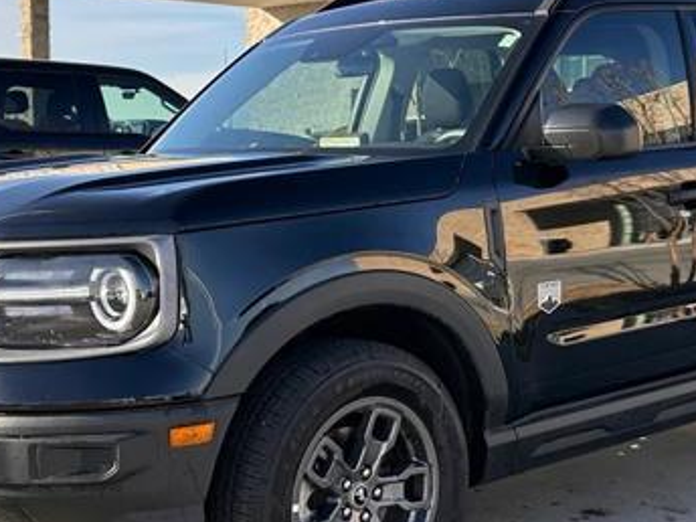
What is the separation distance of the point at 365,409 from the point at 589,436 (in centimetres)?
95

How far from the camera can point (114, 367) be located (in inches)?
120

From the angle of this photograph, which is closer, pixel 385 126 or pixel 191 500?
pixel 191 500

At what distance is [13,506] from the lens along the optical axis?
10.1 ft

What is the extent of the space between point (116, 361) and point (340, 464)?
0.79 meters

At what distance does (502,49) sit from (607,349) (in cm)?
105

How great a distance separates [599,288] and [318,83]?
1.27m

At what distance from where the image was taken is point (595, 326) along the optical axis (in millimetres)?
4067

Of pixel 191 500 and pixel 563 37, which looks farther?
pixel 563 37

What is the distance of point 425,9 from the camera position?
15.0 ft

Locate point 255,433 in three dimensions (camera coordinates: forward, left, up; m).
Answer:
(3.27, 0.24, -0.45)

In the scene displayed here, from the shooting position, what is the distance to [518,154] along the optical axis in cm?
392

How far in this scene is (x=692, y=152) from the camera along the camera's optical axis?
4482 mm

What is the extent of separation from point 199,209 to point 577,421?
1.55 meters

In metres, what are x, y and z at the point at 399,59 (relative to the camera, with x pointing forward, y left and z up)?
(4.40, -0.18, 0.71)

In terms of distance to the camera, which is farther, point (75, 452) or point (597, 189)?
point (597, 189)

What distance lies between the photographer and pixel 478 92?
4.05m

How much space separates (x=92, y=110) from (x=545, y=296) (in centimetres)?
682

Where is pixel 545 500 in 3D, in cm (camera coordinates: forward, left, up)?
(491, -77, -94)

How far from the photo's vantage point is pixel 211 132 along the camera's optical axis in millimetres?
4625

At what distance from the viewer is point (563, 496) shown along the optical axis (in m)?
4.95
